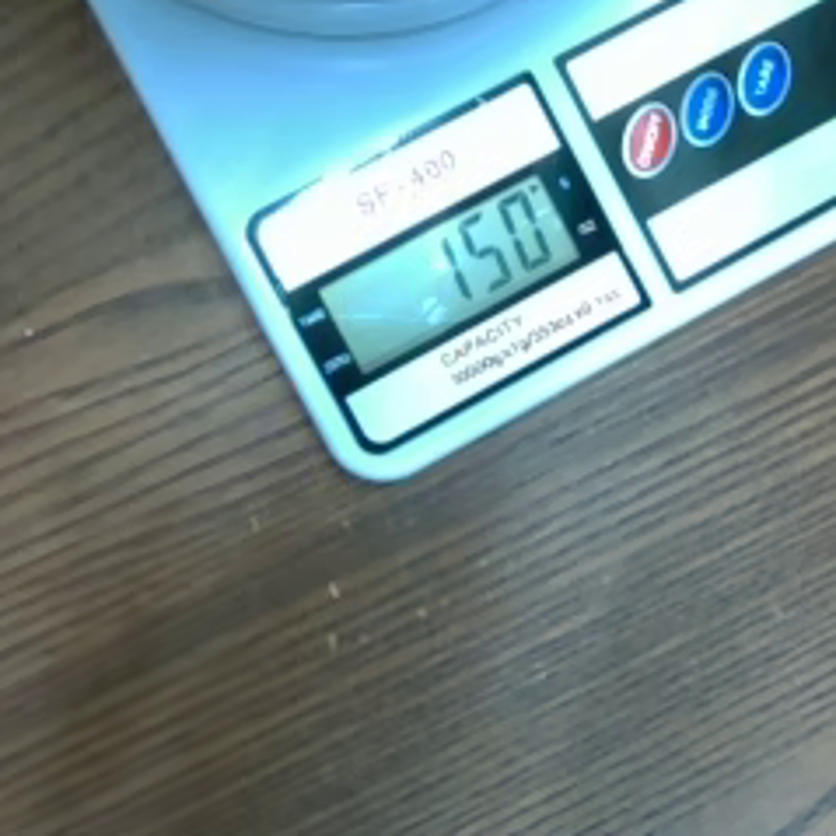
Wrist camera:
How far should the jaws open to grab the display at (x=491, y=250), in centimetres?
Close to 2.0 cm.

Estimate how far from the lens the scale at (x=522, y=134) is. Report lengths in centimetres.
Depth: 23.7 cm.

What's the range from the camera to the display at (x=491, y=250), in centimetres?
Its depth is about 23.7 cm.

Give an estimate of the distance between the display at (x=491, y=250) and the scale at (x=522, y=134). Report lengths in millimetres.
About 25 mm apart.

